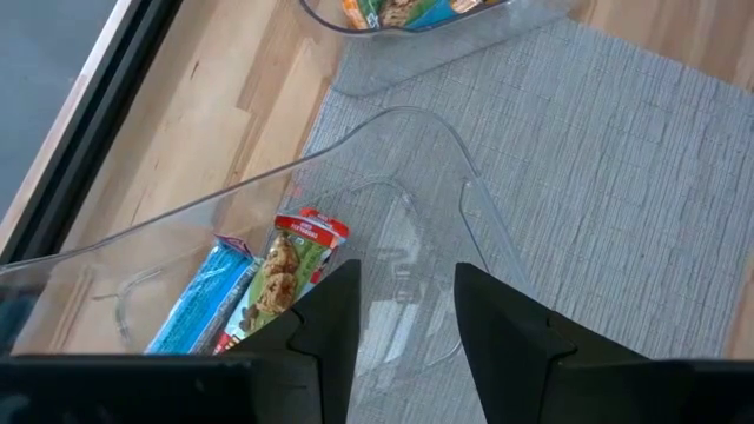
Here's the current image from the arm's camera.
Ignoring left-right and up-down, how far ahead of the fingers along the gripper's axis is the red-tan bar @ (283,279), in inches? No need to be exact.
5
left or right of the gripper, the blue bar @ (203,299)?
left
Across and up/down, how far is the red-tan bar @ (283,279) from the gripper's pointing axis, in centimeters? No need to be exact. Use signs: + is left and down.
(+7, +6)
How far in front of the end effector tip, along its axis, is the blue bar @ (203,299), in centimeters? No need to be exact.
11
